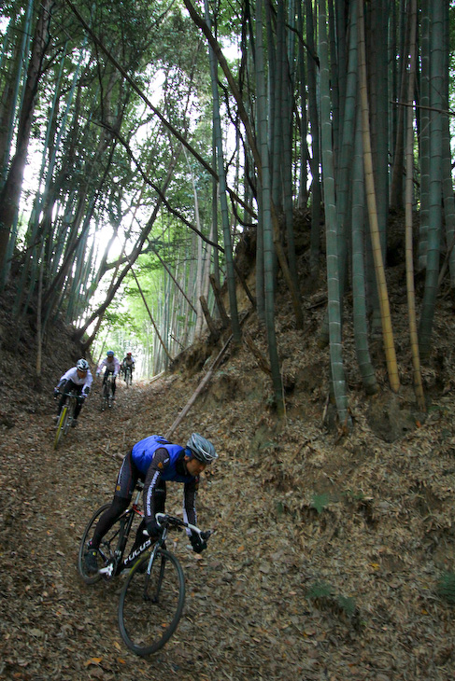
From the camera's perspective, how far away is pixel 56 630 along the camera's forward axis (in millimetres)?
2967

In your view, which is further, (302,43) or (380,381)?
(302,43)

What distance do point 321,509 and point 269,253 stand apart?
3.02 meters

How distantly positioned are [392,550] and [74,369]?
574 centimetres

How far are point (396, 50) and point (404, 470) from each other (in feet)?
25.5

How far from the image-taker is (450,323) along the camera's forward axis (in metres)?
5.71

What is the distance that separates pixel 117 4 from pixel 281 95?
5891 mm

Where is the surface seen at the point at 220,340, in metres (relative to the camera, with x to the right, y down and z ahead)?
(-0.13, 0.01, 9.16)

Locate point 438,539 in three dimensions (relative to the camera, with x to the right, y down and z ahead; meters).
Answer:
(1.88, 1.78, 4.00)

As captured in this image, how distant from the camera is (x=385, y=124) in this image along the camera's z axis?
561 cm

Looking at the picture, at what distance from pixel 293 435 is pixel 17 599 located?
11.1 ft

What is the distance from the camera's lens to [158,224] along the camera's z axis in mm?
19859

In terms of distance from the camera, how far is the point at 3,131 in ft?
32.6

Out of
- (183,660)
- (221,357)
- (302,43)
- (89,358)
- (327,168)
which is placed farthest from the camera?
(89,358)

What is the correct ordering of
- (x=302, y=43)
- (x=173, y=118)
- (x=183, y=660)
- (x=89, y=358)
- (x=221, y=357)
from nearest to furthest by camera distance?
(x=183, y=660)
(x=302, y=43)
(x=221, y=357)
(x=173, y=118)
(x=89, y=358)

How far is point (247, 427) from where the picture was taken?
6418 mm

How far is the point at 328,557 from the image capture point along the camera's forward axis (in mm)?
4223

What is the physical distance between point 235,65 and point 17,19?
17.8 feet

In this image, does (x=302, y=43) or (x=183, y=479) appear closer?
(x=183, y=479)

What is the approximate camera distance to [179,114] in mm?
13383

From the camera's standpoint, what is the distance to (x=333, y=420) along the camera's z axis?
17.4ft

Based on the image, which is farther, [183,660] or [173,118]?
[173,118]

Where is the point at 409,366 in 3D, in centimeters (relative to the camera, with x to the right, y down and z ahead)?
(218, 31, 538)
